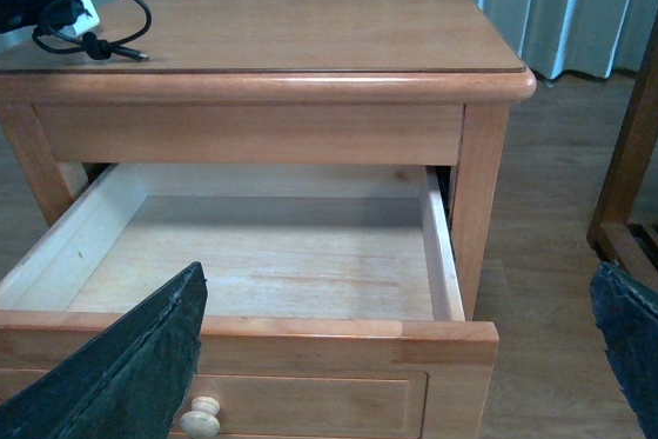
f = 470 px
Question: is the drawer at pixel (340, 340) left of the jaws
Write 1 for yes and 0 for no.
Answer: 1

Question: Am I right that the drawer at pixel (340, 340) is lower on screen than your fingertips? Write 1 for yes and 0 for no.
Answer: 1

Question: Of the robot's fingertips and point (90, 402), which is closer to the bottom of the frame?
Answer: point (90, 402)

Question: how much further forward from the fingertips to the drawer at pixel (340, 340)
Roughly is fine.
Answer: about 11 centimeters

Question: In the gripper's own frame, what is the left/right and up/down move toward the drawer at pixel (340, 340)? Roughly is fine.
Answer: 2 centimeters to the left, 16 centimeters down

